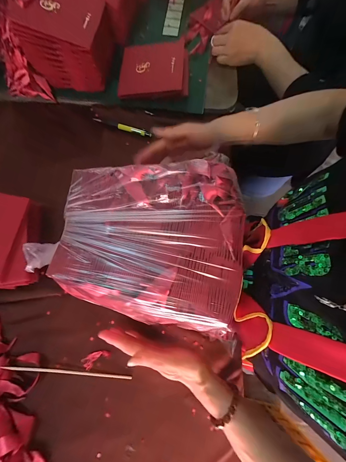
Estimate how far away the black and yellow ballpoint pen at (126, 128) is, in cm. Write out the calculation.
Opposite edges: (93, 119), (152, 135)
Real span parallel to the image plane ≈ 13.4 cm
Span in pixels = sqrt((152 - 93)^2 + (135 - 119)^2) = 61 px
Focal length ≈ 200 px
Depth = focal length * real span / span in pixels = 200 * 13.4 / 61 = 43.9 cm
